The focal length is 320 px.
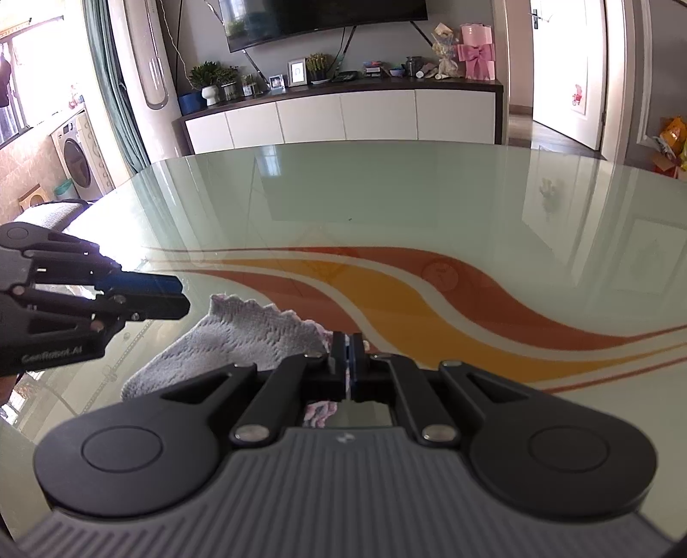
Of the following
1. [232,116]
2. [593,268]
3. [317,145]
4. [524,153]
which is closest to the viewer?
[593,268]

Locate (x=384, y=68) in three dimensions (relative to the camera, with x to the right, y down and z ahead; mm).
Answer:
(193, -1109, 1526)

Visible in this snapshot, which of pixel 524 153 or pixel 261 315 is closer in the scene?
pixel 261 315

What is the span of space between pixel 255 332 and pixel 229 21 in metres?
2.169

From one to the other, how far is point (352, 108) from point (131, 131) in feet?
5.665

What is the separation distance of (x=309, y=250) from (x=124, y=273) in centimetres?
15.8

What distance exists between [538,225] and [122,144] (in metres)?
2.703

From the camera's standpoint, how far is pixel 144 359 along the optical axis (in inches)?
8.01

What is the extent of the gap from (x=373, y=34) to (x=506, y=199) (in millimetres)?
1651

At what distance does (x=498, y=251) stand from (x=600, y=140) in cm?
214.5

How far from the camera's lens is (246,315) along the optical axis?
177 millimetres

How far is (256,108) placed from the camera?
1612 millimetres

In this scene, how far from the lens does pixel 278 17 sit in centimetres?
139.6

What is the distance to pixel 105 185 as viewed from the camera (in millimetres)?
2163

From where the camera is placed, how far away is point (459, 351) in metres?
0.180

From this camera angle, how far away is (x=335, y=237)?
29.1 centimetres

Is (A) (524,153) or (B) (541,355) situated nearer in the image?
(B) (541,355)

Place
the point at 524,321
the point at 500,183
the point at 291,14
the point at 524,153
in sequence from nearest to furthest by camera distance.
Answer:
1. the point at 524,321
2. the point at 500,183
3. the point at 524,153
4. the point at 291,14

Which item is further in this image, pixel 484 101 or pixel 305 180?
pixel 484 101

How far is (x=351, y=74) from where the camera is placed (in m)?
1.568

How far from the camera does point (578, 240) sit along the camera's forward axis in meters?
0.238

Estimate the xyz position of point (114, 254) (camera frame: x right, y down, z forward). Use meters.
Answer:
(-0.316, -0.017, 0.344)

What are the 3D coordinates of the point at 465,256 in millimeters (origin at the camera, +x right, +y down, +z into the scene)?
(93, -9, 245)
